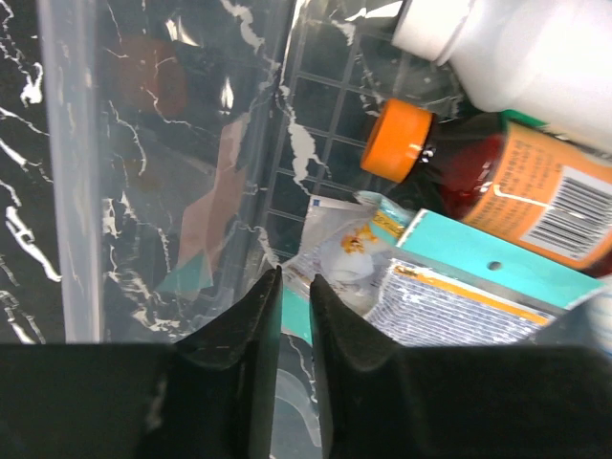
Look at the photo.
Prompt: When you look at this picture and think about how far things are from the camera, which would you say is nearer, the surface at (378, 195) or the surface at (228, 297)?
Response: surface at (378, 195)

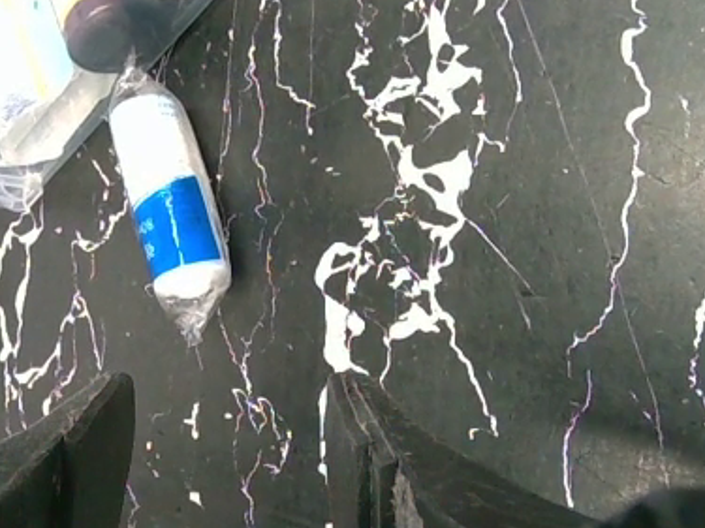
Prompt: When you look at this picture and think about how far things are from the camera, which would you say is nearer, the surface at (420, 466) or the surface at (480, 324)?
Response: surface at (420, 466)

